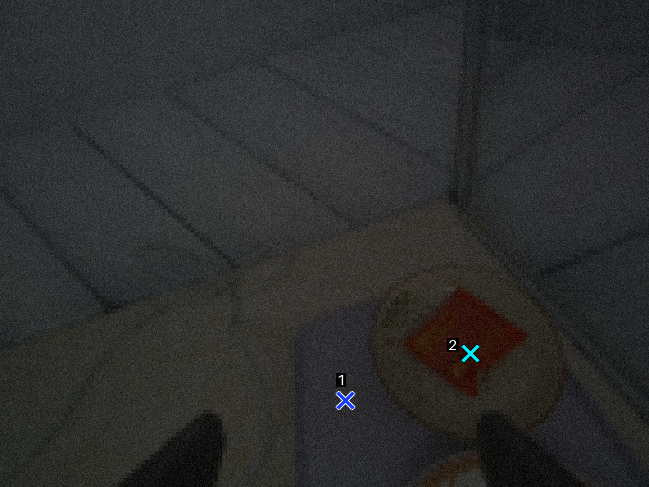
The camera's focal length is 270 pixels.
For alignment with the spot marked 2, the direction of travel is right.
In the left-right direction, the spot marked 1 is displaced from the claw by 0.008 meters left.
